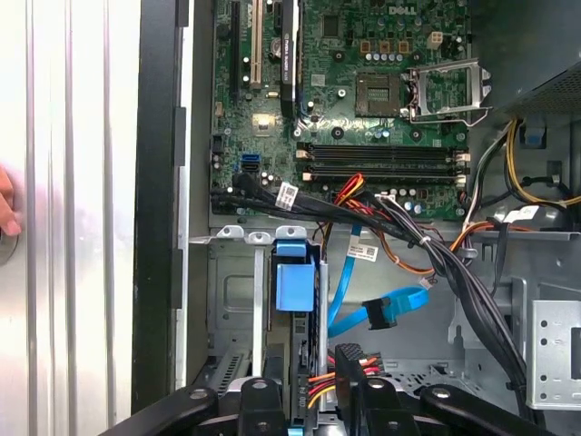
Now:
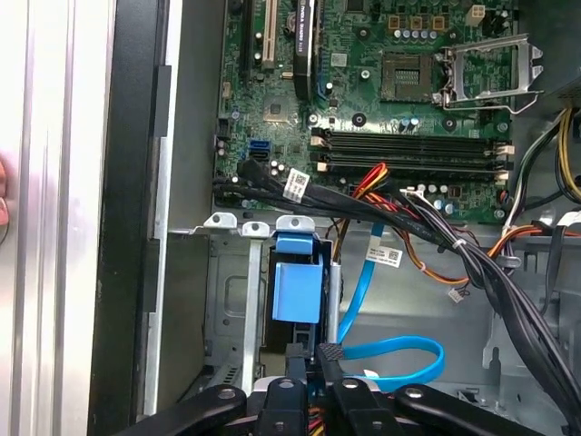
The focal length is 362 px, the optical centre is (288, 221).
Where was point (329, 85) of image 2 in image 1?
[310, 104]
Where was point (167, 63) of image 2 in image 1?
[182, 104]
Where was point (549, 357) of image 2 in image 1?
[498, 332]
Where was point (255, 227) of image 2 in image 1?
[259, 236]
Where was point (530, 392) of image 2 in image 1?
[488, 361]
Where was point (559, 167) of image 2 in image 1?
[507, 171]
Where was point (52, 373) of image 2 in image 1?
[67, 371]
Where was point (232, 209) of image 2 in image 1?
[228, 216]
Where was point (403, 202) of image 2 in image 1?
[377, 206]
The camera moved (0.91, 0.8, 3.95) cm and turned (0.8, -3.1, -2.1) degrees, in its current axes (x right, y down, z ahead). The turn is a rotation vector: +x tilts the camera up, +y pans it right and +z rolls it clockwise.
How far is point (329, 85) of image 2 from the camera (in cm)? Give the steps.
In image 1: (310, 104)
Lens distortion: small
With the camera's turn undone = (310, 104) rotated by (-0.8, 3.1, 2.1) degrees = (334, 110)
Disparity in y = 110 − 85 = 25 px
Pixels from centre = 110 − 221 = -111 px
Depth = (focal length × move down − pixels from centre × move ahead) / disparity = (362 × 0.8 − (-111) × 3.95) / 25 = (289.6 − (-438.45)) / 25 = 728.05 / 25 = 29.1 cm
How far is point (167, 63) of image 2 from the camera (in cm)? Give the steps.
In image 1: (182, 104)
Lens distortion: small
With the camera's turn undone = (182, 104) rotated by (-0.8, 3.1, 2.1) degrees = (208, 108)
Disparity in y = 108 − 63 = 45 px
Pixels from centre = 108 − 221 = -113 px
Depth = (focal length × move down − pixels from centre × move ahead) / disparity = (362 × 0.8 − (-113) × 3.95) / 45 = (289.6 − (-446.35)) / 45 = 735.95 / 45 = 16.4 cm
